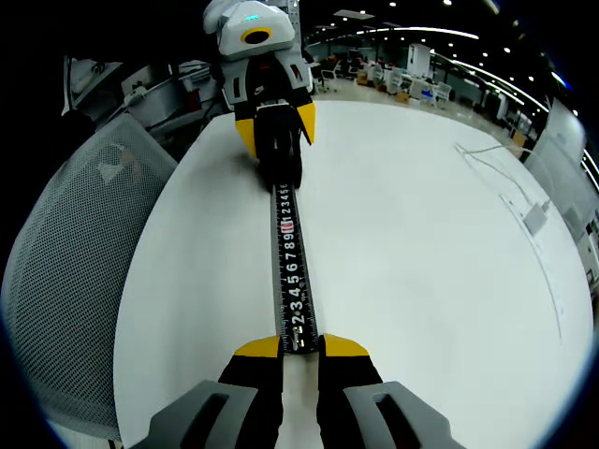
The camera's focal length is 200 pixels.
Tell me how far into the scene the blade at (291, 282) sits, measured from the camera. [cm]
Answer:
14.0
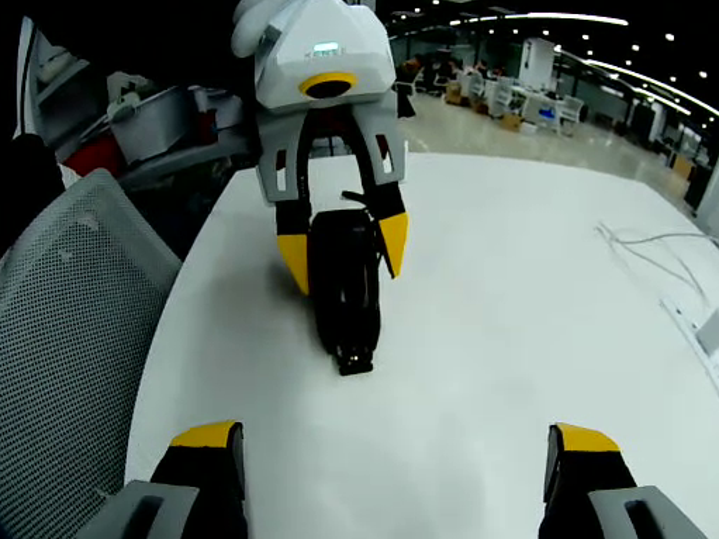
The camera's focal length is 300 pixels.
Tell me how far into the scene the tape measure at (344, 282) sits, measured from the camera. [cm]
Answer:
19.0
